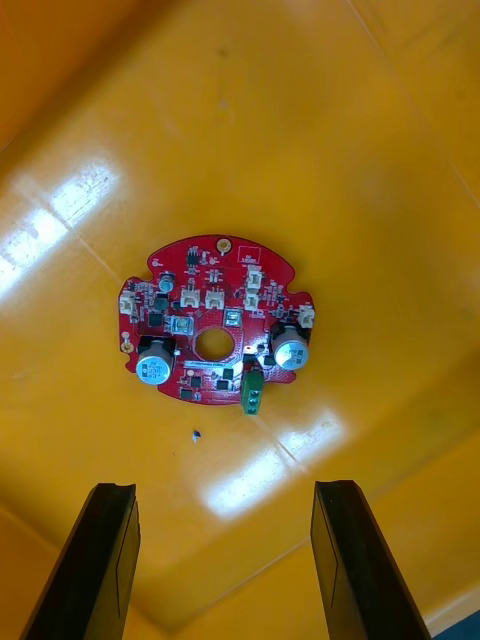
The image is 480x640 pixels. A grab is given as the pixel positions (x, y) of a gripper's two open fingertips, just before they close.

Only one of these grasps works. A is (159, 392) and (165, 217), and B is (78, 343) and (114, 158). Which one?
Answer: A

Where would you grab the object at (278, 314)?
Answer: [[266, 425], [319, 271]]

